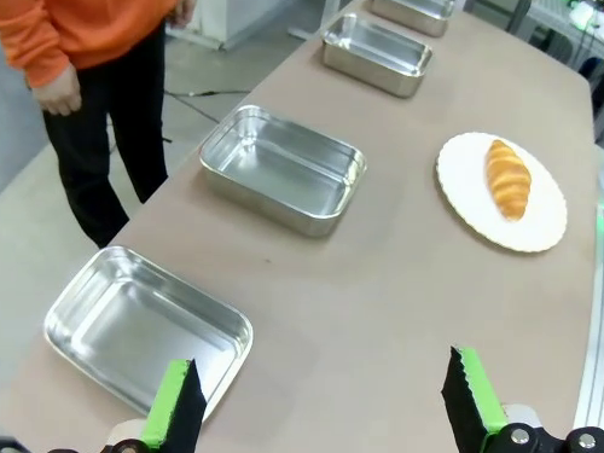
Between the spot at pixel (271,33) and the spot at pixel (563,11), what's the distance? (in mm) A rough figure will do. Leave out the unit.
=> 1532
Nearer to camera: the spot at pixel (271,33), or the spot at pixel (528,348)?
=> spot at pixel (528,348)
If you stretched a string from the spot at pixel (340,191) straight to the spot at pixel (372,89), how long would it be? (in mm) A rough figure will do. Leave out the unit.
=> 245
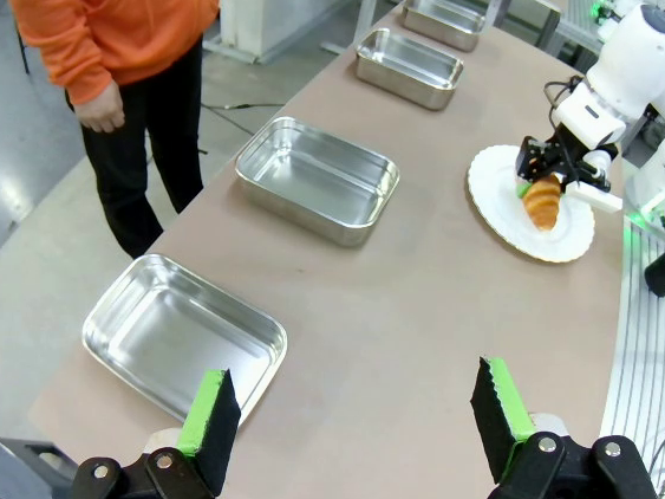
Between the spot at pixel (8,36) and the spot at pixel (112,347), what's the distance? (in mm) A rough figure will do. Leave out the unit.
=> 3143
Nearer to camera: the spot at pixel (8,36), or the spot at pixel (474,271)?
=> spot at pixel (474,271)
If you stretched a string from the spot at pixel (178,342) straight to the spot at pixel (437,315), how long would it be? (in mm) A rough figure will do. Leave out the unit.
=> 292
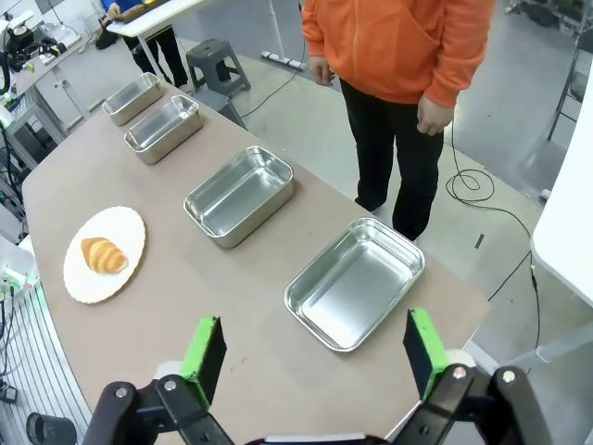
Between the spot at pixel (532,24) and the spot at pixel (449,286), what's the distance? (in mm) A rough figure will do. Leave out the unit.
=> 3608
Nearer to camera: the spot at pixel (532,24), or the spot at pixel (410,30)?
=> spot at pixel (410,30)
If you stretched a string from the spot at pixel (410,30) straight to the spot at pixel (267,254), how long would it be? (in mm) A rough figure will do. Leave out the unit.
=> 518
